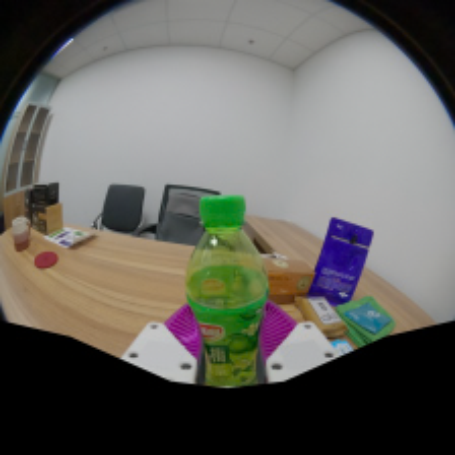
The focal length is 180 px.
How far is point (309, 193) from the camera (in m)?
1.183
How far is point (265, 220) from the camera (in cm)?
126.6
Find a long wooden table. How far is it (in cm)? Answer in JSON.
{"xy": [102, 275], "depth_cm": 28.8}
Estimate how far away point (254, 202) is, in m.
1.599
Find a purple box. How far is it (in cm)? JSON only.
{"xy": [342, 256], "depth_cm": 32.5}
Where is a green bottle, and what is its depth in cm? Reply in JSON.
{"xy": [224, 289], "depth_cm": 8.7}
